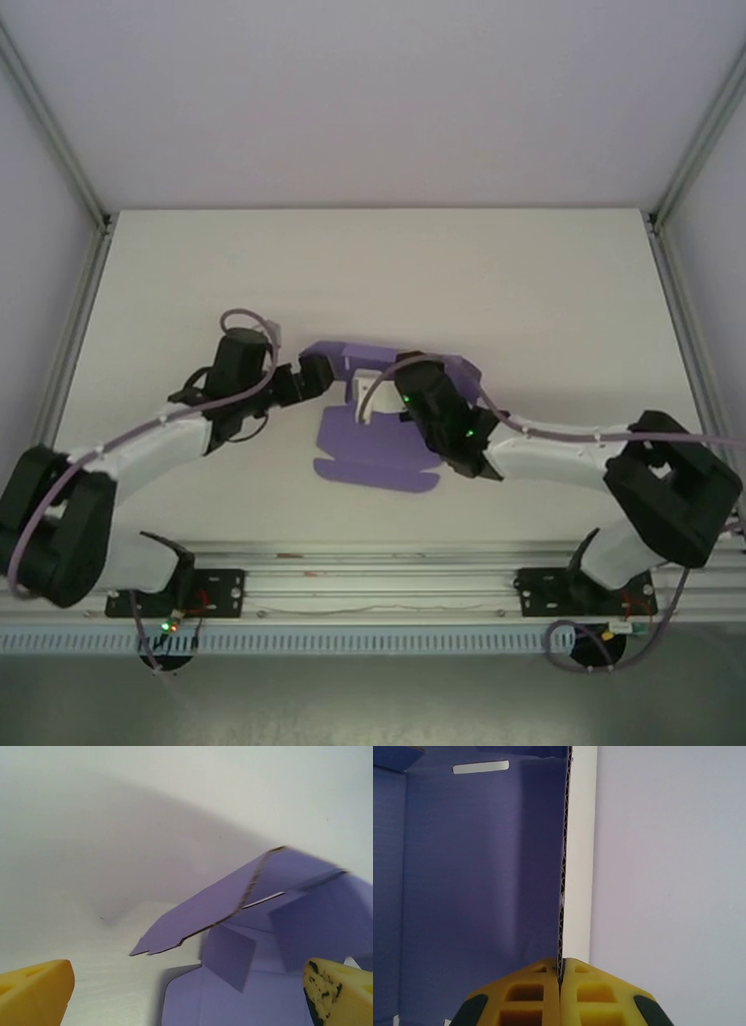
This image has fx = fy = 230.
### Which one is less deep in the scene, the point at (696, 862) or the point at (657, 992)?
point at (696, 862)

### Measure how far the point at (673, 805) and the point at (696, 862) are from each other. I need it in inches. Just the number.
5.0

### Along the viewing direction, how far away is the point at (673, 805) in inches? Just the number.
18.2

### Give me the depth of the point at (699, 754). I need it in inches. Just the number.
16.8

